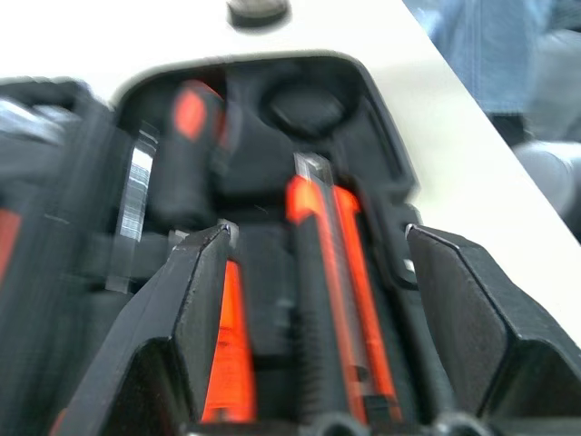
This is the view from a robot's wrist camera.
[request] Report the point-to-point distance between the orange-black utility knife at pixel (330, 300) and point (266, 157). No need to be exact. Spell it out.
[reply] eight centimetres
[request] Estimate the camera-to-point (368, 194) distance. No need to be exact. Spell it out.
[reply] fifteen centimetres
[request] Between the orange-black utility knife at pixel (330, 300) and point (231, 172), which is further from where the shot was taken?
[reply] point (231, 172)
